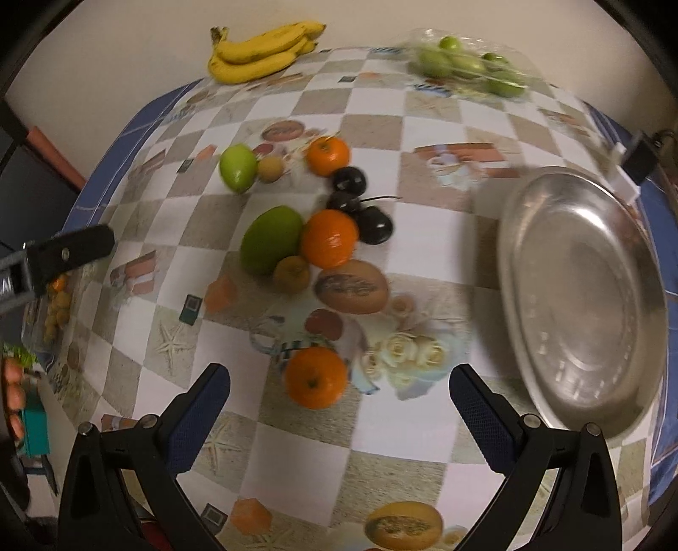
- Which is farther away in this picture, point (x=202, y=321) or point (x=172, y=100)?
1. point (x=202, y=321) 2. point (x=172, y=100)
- 2. point (x=172, y=100)
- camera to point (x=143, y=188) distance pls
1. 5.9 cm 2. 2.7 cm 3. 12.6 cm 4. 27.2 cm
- 4. 27.2 cm
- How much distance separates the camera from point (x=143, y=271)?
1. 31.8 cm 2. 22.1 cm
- 2. 22.1 cm
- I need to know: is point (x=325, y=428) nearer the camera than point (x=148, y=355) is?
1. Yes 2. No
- 1. Yes
